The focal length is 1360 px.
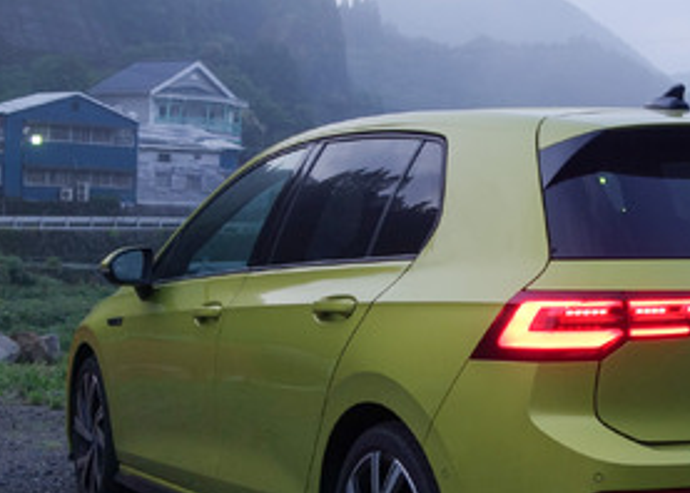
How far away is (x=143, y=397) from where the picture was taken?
217 inches

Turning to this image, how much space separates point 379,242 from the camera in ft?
13.3

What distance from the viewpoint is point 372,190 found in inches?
168

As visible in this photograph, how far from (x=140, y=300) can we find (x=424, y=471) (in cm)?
242

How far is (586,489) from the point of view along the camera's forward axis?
3.14m

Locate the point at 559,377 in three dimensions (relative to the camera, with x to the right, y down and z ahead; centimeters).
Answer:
(51, 31, 320)

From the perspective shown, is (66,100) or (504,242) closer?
(504,242)

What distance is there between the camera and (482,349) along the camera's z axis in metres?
3.34

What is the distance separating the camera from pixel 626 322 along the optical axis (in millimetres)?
3208

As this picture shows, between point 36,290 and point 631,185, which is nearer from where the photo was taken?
point 631,185

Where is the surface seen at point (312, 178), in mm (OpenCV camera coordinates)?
(-110, -237, 4714)

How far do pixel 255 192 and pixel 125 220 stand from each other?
2076 inches

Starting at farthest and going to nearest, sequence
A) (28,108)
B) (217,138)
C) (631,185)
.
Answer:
(217,138) → (28,108) → (631,185)

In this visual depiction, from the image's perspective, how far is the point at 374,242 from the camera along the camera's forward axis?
4.09m

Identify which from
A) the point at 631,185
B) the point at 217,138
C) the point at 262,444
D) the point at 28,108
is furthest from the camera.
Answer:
the point at 217,138

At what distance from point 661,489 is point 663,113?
122 cm

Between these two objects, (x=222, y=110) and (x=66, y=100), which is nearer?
(x=66, y=100)

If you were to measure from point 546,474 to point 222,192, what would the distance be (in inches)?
96.5

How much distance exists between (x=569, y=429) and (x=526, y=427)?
0.10m

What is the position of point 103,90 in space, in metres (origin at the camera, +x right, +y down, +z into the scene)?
(-13.47, -8.71, 76.89)

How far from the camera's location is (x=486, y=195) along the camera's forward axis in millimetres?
3678

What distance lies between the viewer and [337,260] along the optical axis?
4.26 meters

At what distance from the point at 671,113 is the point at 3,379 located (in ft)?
33.0
